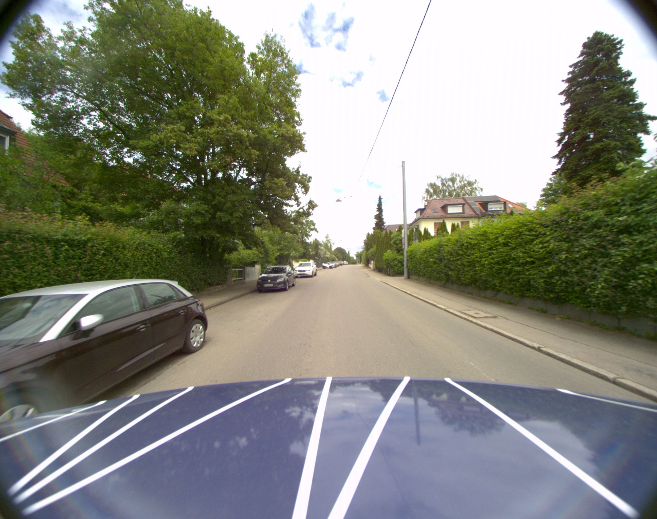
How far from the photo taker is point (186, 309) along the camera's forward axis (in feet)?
13.7

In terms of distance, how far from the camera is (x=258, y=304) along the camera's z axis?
31.1 feet

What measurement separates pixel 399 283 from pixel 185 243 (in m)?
12.8

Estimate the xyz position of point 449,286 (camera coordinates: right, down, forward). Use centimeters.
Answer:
(579, 120, 1115)

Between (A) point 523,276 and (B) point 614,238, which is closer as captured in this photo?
(B) point 614,238

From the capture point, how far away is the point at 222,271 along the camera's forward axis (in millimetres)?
12873

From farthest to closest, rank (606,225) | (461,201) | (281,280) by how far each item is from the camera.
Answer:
(461,201) → (281,280) → (606,225)

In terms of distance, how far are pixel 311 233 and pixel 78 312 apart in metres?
45.1

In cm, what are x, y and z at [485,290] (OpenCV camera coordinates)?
(555, 101, 822)

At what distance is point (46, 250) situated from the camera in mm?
4974

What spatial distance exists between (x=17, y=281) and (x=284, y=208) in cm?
1166

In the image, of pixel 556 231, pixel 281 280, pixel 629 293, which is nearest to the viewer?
pixel 629 293

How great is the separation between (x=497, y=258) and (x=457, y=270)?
262 cm

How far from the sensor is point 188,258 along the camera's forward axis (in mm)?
9413

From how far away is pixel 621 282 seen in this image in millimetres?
4006

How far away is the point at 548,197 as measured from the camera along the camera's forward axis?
36.3 meters

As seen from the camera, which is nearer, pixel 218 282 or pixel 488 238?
pixel 488 238

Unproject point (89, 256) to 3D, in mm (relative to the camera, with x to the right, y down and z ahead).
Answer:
(-6016, -145, 5763)

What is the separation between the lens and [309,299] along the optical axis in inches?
408

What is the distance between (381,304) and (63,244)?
902cm

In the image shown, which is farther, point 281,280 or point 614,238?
point 281,280

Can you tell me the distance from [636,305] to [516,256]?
2779 millimetres

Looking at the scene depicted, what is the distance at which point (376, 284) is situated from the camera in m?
16.9
